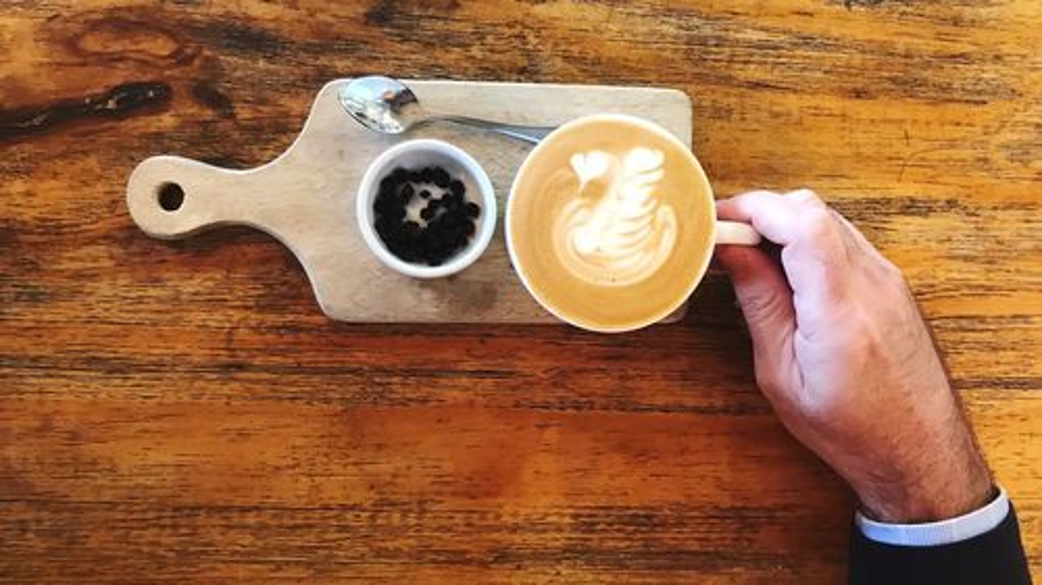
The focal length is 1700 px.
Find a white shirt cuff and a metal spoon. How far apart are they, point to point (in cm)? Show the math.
White shirt cuff: pixel (940, 527), depth ≈ 84.5 cm
Metal spoon: pixel (409, 113), depth ≈ 85.7 cm
Difference across the image ≈ 33.7 cm
Depth difference = 85.7 − 84.5 = 1.2 cm
Distance = √(difference across the image² + depth difference²) = √(33.7² + 1.2²) = 33.7 cm
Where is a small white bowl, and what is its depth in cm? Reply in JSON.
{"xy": [417, 161], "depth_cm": 84.9}
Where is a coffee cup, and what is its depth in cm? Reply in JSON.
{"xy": [613, 223], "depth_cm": 80.2}
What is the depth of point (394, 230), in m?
0.840
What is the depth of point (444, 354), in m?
0.869
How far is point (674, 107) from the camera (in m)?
0.870
